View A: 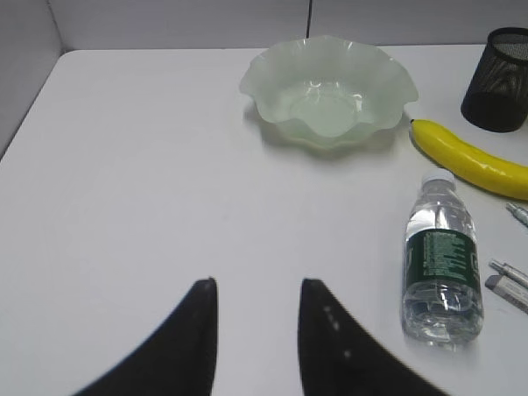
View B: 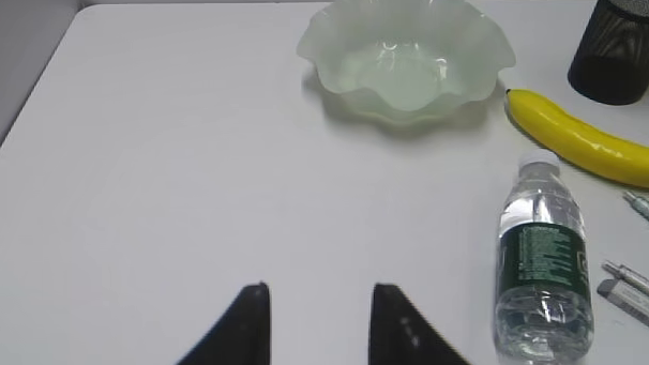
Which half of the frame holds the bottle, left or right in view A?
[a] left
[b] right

[b]

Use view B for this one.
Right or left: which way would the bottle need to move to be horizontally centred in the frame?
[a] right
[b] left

[b]

